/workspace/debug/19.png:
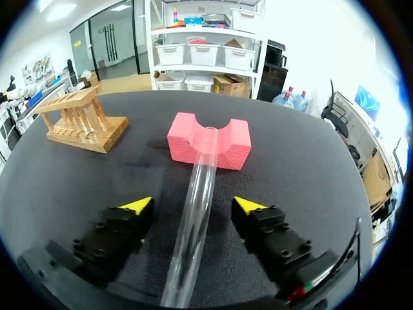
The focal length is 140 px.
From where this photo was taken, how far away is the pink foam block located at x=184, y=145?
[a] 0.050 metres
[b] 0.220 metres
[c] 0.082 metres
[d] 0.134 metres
d
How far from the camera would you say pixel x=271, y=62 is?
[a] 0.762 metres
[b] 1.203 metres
b
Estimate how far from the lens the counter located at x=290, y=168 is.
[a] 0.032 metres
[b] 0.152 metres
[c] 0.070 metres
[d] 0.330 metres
b
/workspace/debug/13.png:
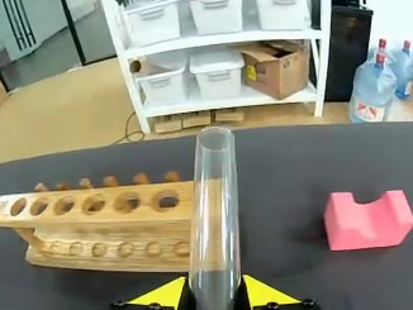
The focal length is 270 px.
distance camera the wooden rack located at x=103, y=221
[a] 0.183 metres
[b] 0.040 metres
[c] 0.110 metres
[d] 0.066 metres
a
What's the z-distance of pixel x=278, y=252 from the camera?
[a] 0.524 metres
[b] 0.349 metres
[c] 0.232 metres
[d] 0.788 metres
c
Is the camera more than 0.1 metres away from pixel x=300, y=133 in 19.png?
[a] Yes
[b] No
a
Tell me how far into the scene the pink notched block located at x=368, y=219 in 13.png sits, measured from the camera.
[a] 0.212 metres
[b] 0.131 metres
a
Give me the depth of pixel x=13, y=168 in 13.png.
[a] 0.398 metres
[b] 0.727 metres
a
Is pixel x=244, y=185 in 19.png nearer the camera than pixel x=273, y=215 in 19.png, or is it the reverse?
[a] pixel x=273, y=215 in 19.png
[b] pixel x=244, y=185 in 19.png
a
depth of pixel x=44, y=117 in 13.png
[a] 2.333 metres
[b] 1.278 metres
a
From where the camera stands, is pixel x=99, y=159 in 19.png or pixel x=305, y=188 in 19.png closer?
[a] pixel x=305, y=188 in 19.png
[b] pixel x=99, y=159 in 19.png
a
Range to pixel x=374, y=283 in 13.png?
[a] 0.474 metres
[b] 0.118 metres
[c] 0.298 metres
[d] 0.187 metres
d
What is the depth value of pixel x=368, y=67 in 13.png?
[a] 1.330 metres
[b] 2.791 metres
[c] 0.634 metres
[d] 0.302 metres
a
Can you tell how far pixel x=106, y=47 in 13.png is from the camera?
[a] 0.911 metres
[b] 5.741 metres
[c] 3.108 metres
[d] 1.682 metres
c
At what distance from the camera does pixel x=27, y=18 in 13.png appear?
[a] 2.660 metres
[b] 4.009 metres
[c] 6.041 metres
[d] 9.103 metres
a
